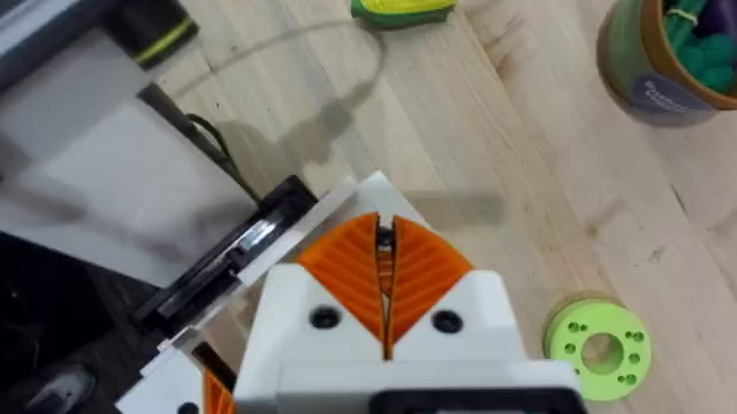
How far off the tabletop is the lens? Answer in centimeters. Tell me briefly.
The camera is 38.3 cm above the tabletop.
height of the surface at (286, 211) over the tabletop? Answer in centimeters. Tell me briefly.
The surface at (286, 211) is 18.6 cm above the tabletop.
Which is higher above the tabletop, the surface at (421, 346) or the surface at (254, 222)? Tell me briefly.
Of the surface at (421, 346) and the surface at (254, 222), the surface at (421, 346) is higher.
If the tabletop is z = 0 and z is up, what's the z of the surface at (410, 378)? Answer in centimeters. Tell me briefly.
Measured up from the tabletop, the surface at (410, 378) is at 30.7 cm.
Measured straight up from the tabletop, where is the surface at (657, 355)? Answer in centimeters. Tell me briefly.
Relative to the tabletop, the height of the surface at (657, 355) is 0.0 cm.
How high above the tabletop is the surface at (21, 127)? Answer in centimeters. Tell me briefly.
The surface at (21, 127) is 27.4 cm above the tabletop.
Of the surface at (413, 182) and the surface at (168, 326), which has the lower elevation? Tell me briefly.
Of the surface at (413, 182) and the surface at (168, 326), the surface at (413, 182) is lower.
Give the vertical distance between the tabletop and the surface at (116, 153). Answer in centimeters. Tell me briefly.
The surface at (116, 153) is 24.9 cm above the tabletop.
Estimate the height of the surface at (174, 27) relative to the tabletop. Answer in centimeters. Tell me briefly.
The surface at (174, 27) is 27.7 cm above the tabletop.
